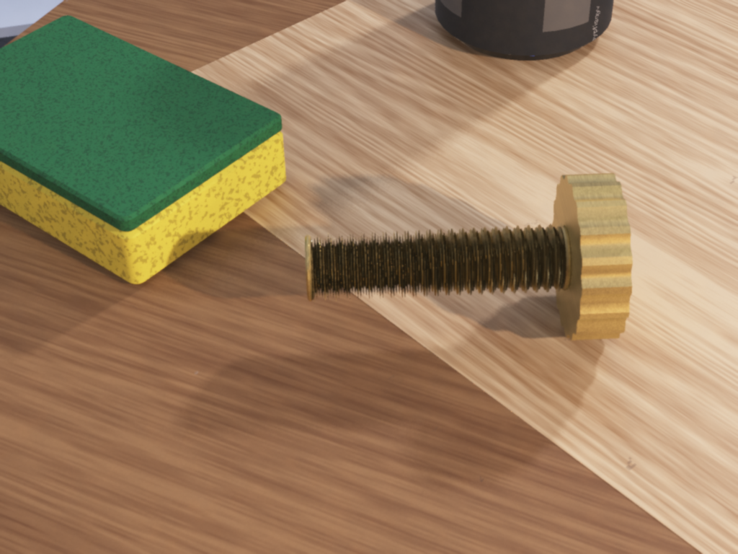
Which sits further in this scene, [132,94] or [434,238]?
[132,94]

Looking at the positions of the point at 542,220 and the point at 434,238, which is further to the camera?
the point at 542,220

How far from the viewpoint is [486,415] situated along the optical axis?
1.140 feet

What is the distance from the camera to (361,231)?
1.341 ft

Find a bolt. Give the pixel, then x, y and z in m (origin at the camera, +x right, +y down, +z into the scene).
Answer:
(505, 260), at (0.039, -0.005, 0.352)

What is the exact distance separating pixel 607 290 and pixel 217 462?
116 mm

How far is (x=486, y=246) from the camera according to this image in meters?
0.35

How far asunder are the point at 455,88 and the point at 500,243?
13.2cm

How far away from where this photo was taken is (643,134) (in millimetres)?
447

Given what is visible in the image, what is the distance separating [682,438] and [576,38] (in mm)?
193

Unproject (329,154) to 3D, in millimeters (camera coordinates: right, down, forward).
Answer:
(-14, -43, 441)

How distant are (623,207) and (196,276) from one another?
13.6 centimetres

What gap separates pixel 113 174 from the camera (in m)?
0.39

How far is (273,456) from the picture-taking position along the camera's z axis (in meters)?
0.34

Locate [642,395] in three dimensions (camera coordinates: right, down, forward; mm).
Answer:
(77, 33, 352)

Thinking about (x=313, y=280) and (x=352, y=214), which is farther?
(x=352, y=214)

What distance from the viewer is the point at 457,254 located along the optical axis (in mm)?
352

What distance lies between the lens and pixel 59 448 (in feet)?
1.12
